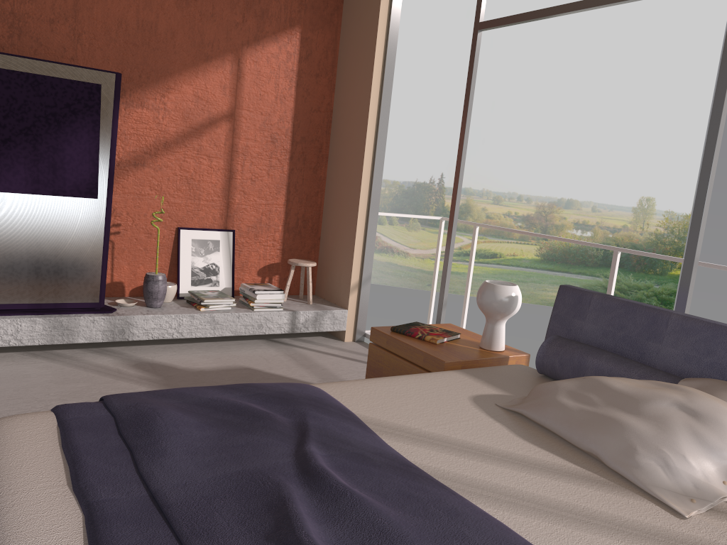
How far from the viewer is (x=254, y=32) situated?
4.91 m

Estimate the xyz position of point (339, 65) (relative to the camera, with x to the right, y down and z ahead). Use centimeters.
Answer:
(-21, -175, 532)

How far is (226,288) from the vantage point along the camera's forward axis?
5070mm

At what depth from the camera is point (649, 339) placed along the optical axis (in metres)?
2.54

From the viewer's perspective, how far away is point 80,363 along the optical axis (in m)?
3.99

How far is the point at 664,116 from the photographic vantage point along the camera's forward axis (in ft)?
66.9

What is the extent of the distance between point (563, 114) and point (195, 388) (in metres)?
20.7

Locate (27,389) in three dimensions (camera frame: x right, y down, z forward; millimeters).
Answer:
(-1855, 648, 3475)

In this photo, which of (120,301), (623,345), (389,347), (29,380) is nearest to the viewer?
(623,345)

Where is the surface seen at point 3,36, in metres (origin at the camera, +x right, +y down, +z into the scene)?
(-2.32, -1.52, 4.05)

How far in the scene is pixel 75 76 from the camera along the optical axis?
3958mm

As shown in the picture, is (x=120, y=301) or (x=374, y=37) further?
(x=374, y=37)

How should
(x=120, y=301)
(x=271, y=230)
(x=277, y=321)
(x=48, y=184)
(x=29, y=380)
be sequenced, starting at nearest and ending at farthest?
(x=29, y=380) < (x=48, y=184) < (x=120, y=301) < (x=277, y=321) < (x=271, y=230)

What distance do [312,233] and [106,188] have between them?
6.12ft

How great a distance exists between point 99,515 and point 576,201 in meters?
21.4

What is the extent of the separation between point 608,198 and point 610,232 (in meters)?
1.14

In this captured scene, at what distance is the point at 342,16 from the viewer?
527 centimetres

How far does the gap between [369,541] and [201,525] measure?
1.16ft

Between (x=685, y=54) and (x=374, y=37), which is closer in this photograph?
(x=374, y=37)

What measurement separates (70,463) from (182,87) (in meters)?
3.69

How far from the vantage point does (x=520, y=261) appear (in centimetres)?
2159

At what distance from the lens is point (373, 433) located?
6.39 ft

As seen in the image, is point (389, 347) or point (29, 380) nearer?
point (389, 347)
